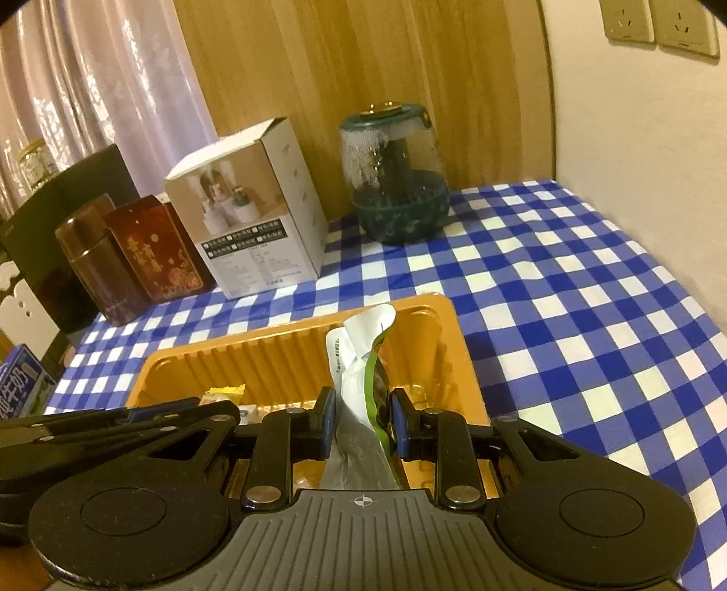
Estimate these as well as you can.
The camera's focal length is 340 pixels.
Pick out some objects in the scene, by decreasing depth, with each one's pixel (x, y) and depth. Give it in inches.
red box: [149, 232]; 15.3 in
brown thermos bottle: [93, 253]; 15.0 in
glass jar: [392, 166]; 13.8 in
white cardboard box: [247, 200]; 13.4 in
orange plastic bin: [425, 354]; 9.5 in

